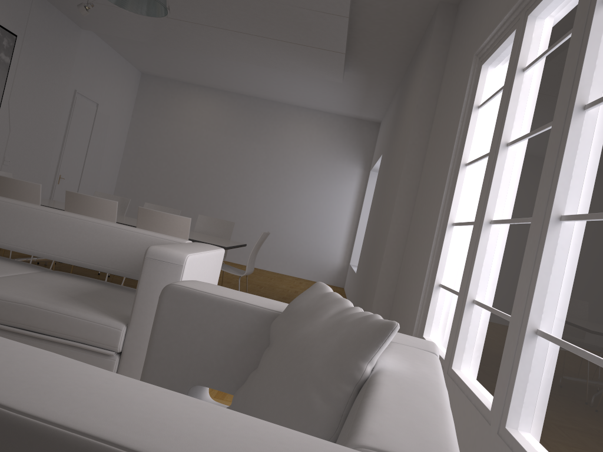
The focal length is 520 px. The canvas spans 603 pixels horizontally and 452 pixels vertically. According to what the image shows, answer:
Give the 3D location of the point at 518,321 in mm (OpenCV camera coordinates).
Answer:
(797, 392, 1917)

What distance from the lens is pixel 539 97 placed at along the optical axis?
2365mm

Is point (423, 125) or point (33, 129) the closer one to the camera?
point (423, 125)

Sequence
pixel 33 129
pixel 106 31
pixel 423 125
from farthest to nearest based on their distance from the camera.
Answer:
pixel 106 31
pixel 33 129
pixel 423 125

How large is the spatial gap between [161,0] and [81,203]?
6.66 feet

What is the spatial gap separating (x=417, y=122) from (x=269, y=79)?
4828mm

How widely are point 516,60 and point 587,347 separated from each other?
1.70 m

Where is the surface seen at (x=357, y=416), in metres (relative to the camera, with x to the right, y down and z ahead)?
(0.08, 0.28, 0.73)

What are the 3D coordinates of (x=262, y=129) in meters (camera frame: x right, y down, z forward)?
(-0.82, -1.80, 10.96)

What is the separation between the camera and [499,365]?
2.14 meters

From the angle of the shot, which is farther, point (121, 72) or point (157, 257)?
point (121, 72)

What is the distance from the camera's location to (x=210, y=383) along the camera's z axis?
141cm

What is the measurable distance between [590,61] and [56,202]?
5.59 meters

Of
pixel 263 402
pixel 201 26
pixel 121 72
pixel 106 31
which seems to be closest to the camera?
pixel 263 402

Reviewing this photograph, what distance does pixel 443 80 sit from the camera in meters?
4.92

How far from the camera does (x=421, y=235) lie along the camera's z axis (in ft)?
14.1

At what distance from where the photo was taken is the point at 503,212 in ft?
8.25

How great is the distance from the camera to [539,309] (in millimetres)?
1849

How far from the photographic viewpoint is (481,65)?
3.48 m

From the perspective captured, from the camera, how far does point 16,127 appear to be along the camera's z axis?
280 inches

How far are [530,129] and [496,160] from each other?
0.30 metres

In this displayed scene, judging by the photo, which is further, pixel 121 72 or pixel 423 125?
pixel 121 72

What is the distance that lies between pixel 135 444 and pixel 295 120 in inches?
420
